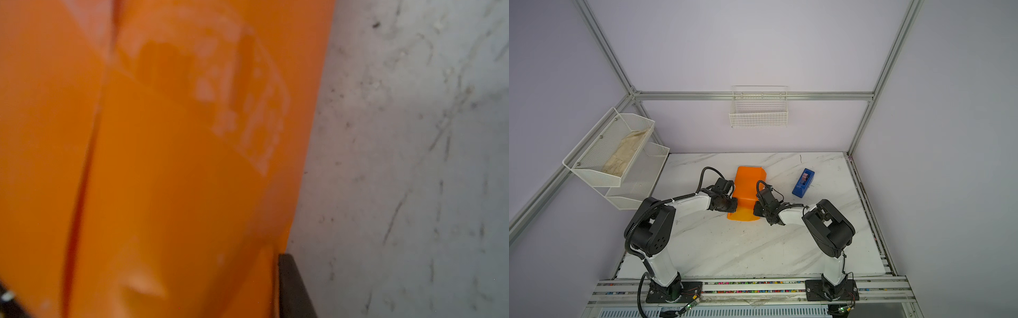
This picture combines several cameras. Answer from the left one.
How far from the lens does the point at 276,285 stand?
0.086 metres

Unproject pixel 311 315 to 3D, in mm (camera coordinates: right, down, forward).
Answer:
(16, 40, 68)

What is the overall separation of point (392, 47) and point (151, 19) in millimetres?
90

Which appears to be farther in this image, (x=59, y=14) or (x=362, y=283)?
(x=362, y=283)

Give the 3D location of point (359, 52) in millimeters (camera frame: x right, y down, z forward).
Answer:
(46, -44, 95)

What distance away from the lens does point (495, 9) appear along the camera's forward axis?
0.073 meters

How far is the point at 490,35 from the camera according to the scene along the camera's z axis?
2.90 inches

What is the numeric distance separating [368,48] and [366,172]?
0.050 metres

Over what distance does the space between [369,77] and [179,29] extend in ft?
0.252

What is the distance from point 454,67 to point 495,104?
0.018m

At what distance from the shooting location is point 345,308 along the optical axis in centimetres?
9.8

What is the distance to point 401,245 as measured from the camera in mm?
88

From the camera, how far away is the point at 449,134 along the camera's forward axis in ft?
0.263

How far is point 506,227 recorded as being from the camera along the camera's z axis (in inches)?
2.88

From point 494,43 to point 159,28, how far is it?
11.0 centimetres

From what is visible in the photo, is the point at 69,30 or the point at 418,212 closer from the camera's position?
the point at 69,30

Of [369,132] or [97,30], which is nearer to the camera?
[97,30]

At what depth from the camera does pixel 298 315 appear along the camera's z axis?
6.8 centimetres

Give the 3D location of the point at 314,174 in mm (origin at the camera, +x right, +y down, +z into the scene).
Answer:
(27, 6, 105)

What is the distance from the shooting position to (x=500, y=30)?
72 millimetres
